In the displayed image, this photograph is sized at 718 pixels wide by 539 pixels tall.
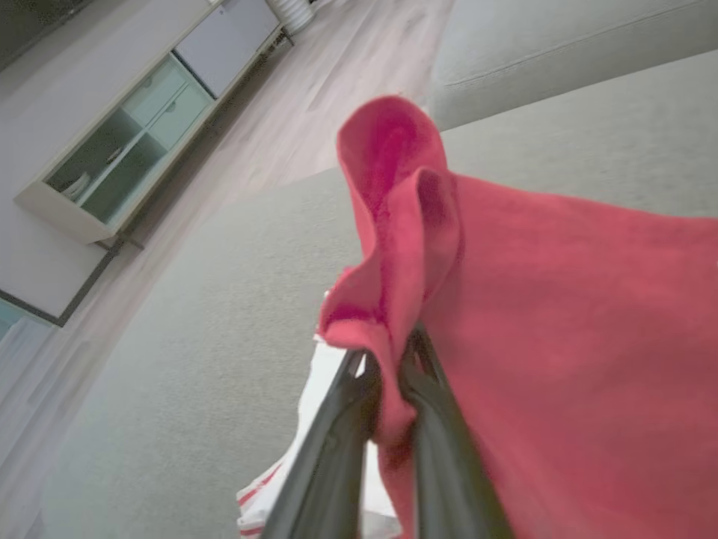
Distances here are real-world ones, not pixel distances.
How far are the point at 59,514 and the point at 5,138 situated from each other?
2110mm

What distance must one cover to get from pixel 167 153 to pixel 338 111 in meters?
1.06

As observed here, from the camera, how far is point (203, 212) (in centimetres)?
178.8

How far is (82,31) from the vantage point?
2.06 m

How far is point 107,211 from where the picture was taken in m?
1.91

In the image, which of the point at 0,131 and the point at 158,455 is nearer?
the point at 158,455

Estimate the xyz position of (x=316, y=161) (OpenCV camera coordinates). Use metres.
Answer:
(-0.158, -0.407, 1.445)

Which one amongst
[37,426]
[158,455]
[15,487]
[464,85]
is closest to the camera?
[158,455]

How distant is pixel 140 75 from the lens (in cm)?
198.9

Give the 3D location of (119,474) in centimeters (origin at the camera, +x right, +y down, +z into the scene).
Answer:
(-22.6, 19.3, 34.0)

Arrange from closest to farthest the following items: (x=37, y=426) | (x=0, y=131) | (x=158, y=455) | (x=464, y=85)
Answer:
1. (x=158, y=455)
2. (x=464, y=85)
3. (x=37, y=426)
4. (x=0, y=131)

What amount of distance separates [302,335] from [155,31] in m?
2.86

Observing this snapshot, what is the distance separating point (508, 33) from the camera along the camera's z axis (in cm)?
47.7

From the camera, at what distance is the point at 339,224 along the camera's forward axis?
359 mm

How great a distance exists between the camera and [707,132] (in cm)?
20.4

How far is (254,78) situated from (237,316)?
9.972 feet

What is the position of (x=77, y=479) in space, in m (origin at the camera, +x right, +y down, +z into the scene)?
(-0.300, 0.223, 0.384)

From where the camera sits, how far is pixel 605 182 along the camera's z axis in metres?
0.22

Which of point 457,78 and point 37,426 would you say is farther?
point 37,426

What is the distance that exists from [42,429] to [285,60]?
259.6cm

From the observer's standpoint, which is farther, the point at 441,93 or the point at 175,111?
the point at 175,111

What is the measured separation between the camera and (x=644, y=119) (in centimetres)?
23.9

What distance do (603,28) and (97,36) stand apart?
8.555 feet
